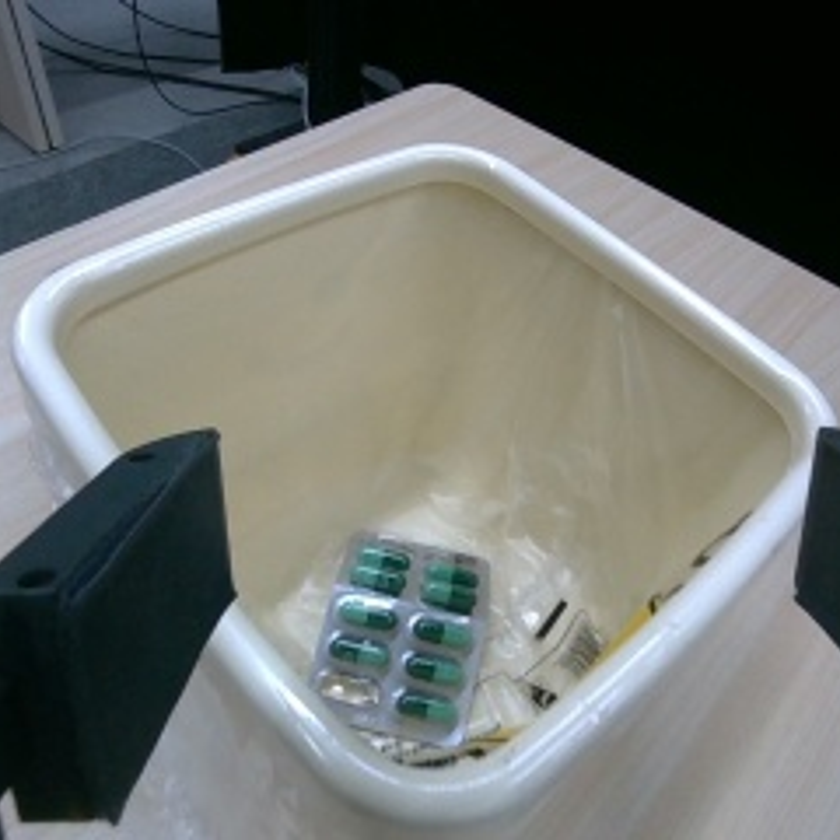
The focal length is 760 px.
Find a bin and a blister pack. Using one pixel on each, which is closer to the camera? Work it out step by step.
Bin: pixel (243, 218), depth ≈ 20.7 cm
Blister pack: pixel (400, 652), depth ≈ 27.0 cm
Comparison: 20.7 < 27.0
Closer: bin
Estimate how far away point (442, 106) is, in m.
0.577
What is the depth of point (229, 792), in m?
0.170
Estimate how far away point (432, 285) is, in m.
0.272
